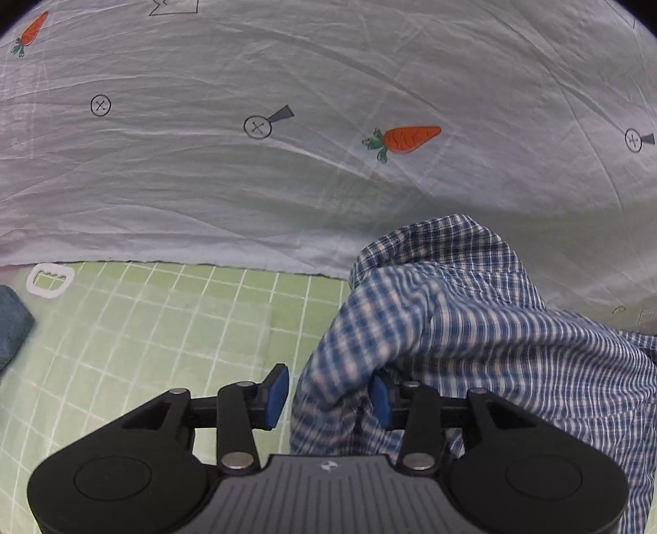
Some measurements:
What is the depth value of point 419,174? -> 292 millimeters
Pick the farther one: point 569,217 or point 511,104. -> Point 569,217
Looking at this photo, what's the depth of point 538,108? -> 205 millimeters
